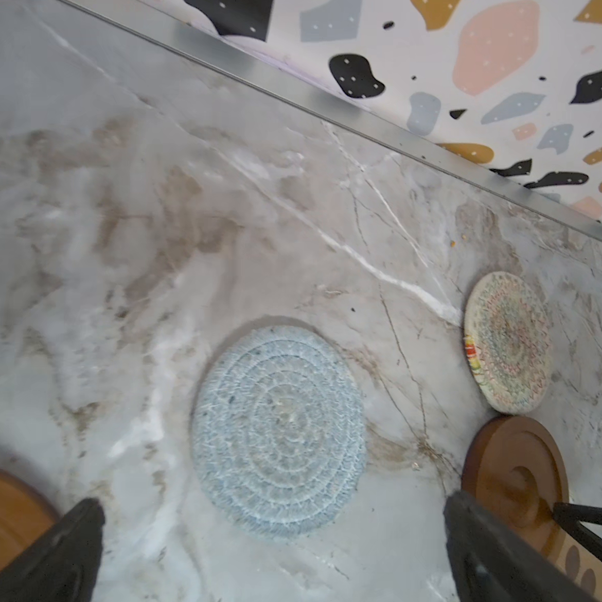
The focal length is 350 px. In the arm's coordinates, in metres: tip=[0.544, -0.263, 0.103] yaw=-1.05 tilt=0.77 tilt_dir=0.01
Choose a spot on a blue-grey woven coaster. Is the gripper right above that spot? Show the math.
Blue-grey woven coaster: pixel (278, 429)
Where the gripper would land: (195, 466)
Offset right in the picture: about 0.046 m
Offset up in the picture: about 0.014 m
Picture right, in the arm's axes = (cos(yaw), sin(yaw)) = (cos(-1.05), sin(-1.05)) = (0.498, -0.867)
Picture up, in the arm's axes = (-sin(yaw), cos(yaw)) = (0.867, 0.498)
Move = offset right * picture right + offset up * picture up = 0.046 * (0.498, -0.867) + 0.014 * (0.867, 0.498) = (0.035, -0.033) m
New position = tip + move = (0.544, -0.263) + (0.035, -0.033) = (0.579, -0.296) m
Length of the move = sqrt(0.035^2 + (-0.033)^2) = 0.048 m
Lined up (within 0.02 m)? 0.048 >= 0.02, so no
